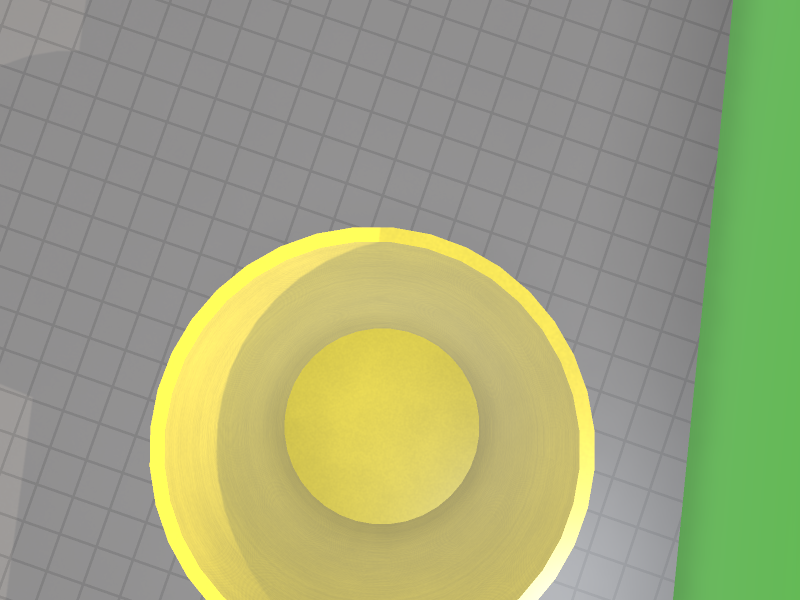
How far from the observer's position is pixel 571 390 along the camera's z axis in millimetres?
245

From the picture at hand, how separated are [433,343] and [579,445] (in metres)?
0.115

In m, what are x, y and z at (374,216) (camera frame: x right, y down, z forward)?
(-0.008, -0.025, 0.362)

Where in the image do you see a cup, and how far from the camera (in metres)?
[372, 428], 0.354 metres

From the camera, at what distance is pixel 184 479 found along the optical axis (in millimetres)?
256

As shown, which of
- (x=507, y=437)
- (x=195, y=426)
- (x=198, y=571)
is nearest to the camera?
(x=198, y=571)

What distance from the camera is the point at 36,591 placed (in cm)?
35.5

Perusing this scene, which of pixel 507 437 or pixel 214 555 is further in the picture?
pixel 507 437

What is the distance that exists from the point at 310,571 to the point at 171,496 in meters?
0.058

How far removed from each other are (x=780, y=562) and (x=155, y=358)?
18.6 centimetres

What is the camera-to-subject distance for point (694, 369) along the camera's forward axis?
1.177 feet

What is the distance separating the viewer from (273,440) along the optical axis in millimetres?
339

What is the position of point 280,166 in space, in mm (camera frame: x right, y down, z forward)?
(-36, -40, 363)

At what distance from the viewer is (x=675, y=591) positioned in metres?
0.353

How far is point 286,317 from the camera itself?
0.293 m

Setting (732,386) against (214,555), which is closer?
(214,555)

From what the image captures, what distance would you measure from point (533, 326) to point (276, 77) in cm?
15.0

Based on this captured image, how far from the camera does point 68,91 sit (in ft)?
1.196
